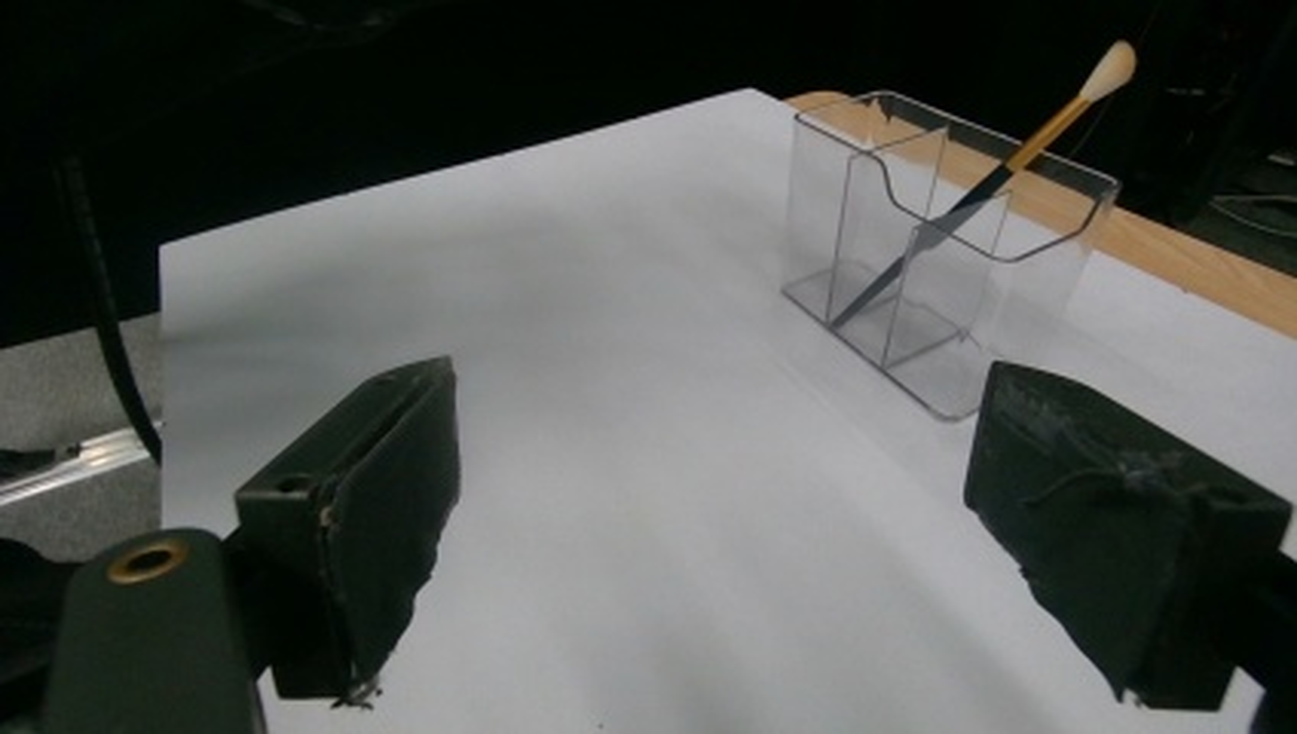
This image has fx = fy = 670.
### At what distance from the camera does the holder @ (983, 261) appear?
245 mm.

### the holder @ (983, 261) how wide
128 mm.

